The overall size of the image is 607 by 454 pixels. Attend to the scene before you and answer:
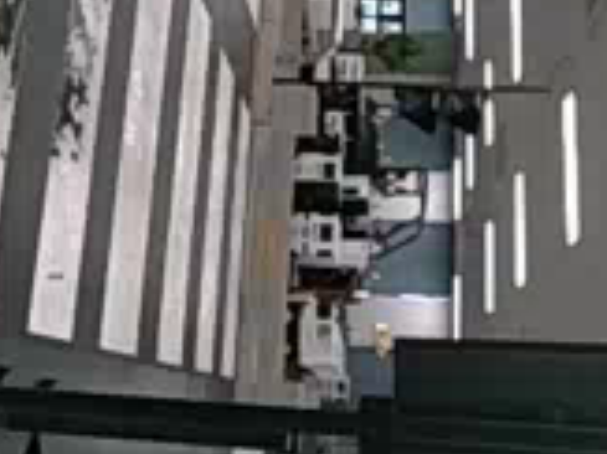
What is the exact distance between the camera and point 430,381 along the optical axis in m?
1.66

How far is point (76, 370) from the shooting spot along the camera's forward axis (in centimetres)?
302.3

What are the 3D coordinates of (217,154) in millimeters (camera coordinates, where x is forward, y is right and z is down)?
(5453, -591, -495)

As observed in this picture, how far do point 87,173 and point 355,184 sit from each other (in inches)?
174.97

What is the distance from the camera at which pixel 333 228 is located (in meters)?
7.35

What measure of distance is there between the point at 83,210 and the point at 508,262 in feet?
14.52

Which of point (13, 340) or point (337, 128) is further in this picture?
point (337, 128)

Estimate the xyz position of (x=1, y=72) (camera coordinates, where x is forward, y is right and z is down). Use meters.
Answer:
(2.354, -0.918, -0.470)

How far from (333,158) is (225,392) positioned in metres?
2.44

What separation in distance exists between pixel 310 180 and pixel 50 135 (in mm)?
4735

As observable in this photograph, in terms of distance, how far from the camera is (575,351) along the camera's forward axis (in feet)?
5.50

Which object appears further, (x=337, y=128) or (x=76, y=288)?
(x=337, y=128)

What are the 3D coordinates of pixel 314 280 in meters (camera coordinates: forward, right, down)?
(7.369, 0.078, 0.479)

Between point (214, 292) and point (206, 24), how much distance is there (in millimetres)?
1771

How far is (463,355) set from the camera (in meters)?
1.68

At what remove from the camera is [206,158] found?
16.779 ft

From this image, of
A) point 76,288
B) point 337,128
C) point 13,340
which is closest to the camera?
point 13,340

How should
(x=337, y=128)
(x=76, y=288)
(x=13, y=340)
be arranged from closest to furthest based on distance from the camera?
(x=13, y=340), (x=76, y=288), (x=337, y=128)

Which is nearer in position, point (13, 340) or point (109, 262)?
point (13, 340)

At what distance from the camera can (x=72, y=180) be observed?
293.1 cm

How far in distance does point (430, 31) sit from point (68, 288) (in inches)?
195.56

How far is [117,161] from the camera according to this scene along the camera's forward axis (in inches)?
135.35

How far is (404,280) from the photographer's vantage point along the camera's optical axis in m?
7.27
